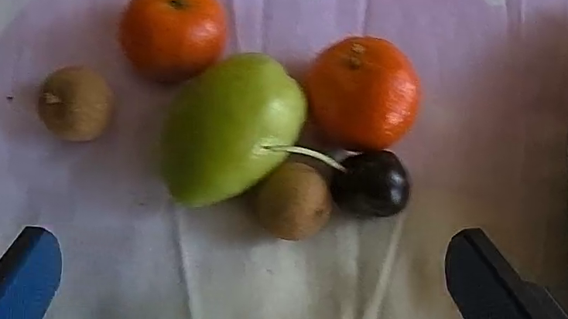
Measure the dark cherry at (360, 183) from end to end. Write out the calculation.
Physical span ≈ 2.7 cm
Opposite edges: (330, 183), (409, 183)
Span in pixels = 409 − 330 = 79 px
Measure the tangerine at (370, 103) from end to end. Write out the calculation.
Physical span ≈ 3.9 cm
Opposite edges: (330, 47), (397, 141)
Span in pixels = √((397 − 330)² + (141 − 47)²) = 115 px
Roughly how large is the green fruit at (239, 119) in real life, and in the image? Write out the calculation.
Physical span ≈ 5.1 cm
Opposite edges: (163, 177), (293, 79)
Span in pixels = √((293 − 163)² + (177 − 79)²) = 163 px
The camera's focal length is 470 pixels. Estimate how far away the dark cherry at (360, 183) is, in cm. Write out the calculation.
Depth = focal length × physical span ÷ span in pixels = 470 × 2.7 ÷ 79 = 16.1 cm
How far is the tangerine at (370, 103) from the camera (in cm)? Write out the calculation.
Depth = focal length × physical span ÷ span in pixels = 470 × 3.9 ÷ 115 = 15.9 cm
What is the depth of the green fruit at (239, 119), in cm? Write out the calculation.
Depth = focal length × physical span ÷ span in pixels = 470 × 5.1 ÷ 163 = 14.7 cm
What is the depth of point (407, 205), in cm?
16.5
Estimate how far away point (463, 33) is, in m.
0.195
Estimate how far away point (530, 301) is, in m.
0.075
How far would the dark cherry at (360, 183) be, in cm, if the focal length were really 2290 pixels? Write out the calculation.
Depth = focal length × physical span ÷ span in pixels = 2290 × 2.7 ÷ 79 = 78.3 cm
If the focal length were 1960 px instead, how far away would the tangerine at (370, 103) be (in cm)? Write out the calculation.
Depth = focal length × physical span ÷ span in pixels = 1960 × 3.9 ÷ 115 = 66.5 cm
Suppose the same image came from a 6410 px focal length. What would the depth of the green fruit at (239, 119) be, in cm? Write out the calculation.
Depth = focal length × physical span ÷ span in pixels = 6410 × 5.1 ÷ 163 = 200.6 cm
